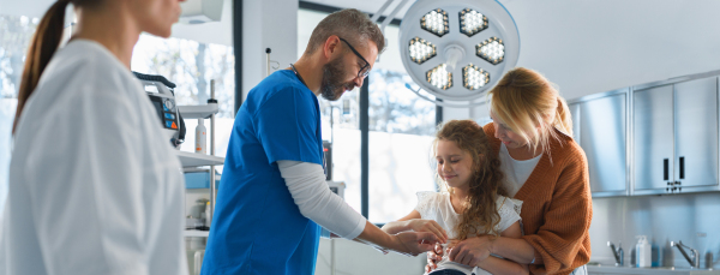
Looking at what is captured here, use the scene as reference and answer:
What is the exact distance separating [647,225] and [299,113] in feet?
13.5

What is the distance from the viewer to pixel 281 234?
4.50 ft

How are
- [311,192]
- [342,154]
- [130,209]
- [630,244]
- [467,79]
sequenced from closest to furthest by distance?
1. [130,209]
2. [311,192]
3. [467,79]
4. [630,244]
5. [342,154]

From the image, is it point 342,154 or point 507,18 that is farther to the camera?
point 342,154

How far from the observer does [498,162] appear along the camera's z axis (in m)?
1.77

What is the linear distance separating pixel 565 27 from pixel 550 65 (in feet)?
1.21

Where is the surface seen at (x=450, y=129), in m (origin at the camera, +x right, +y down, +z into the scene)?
(0.29, -0.03, 1.85)

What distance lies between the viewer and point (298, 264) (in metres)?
1.43

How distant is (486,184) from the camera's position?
1.72m

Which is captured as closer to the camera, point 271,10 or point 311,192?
point 311,192

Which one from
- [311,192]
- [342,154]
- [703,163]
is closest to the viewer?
[311,192]

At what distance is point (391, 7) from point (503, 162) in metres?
4.44

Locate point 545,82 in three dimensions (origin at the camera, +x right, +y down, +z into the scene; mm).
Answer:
(533, -159, 1669)

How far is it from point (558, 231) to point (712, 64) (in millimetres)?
3337

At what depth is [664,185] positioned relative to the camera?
164 inches

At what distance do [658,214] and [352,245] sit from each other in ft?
7.98

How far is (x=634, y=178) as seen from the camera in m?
4.37

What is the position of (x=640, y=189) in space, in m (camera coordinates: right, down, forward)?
(2.08, 0.38, 4.32)

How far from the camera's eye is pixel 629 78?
471cm

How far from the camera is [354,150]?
19.1ft

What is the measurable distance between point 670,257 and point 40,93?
4.76m

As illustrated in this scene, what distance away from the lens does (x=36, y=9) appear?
3.94 metres

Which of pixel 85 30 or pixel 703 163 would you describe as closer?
pixel 85 30
